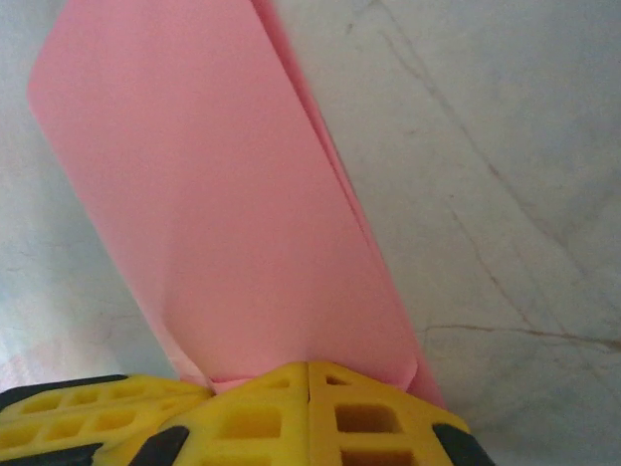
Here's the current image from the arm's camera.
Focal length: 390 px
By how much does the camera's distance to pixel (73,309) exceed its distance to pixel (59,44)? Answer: Compared with pixel (59,44), pixel (73,309) is farther from the lens by 70 mm.
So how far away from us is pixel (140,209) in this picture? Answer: The camera is separated from pixel (140,209) by 114 mm.
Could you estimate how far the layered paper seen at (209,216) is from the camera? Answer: The range from the camera to the layered paper seen at (209,216) is 97 mm.
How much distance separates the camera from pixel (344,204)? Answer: The distance between the lens and pixel (344,204) is 72 mm.
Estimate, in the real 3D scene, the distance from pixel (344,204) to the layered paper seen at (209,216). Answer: Straight-line distance, pixel (344,204) to the layered paper seen at (209,216): 40 mm.
